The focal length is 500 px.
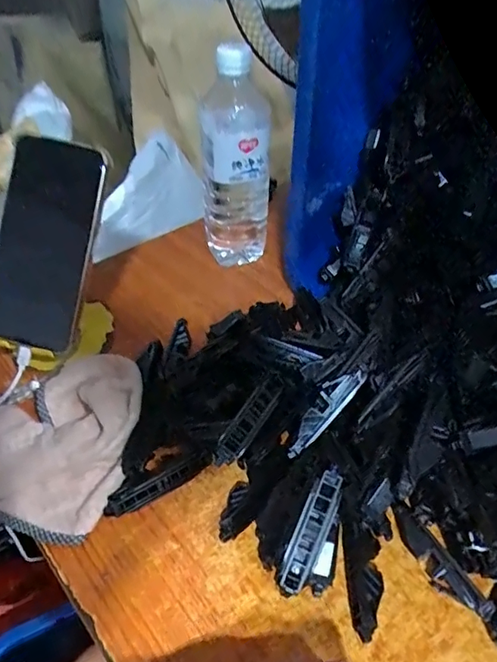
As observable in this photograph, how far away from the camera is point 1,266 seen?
0.40 m

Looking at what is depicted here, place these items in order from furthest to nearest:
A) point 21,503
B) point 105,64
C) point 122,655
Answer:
point 105,64, point 21,503, point 122,655

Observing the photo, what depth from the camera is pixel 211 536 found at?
337 mm

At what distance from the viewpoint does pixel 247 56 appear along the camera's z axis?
44.3 cm

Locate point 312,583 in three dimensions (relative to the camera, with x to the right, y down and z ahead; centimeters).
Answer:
(4.0, 15.6, 31.1)

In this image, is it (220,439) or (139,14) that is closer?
(220,439)

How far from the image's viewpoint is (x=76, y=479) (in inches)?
14.02

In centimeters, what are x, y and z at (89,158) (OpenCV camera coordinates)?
(-12.3, -13.4, 39.1)

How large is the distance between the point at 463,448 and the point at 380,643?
124mm

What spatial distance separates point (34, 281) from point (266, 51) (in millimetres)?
482

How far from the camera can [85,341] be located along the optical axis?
0.49 metres

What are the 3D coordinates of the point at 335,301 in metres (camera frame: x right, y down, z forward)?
(0.079, -0.027, 0.461)

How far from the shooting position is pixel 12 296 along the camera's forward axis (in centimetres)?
41.1

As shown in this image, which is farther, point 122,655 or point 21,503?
point 21,503

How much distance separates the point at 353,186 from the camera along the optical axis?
487 millimetres

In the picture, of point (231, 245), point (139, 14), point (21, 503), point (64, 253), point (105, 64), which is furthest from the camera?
point (105, 64)

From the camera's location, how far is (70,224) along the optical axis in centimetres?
39.5

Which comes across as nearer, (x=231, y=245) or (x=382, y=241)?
(x=382, y=241)

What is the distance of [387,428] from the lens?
1.099ft

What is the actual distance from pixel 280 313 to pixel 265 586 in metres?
0.25

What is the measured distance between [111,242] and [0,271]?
0.37 meters

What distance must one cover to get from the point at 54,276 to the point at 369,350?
0.26 metres

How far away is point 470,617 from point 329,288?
0.916ft
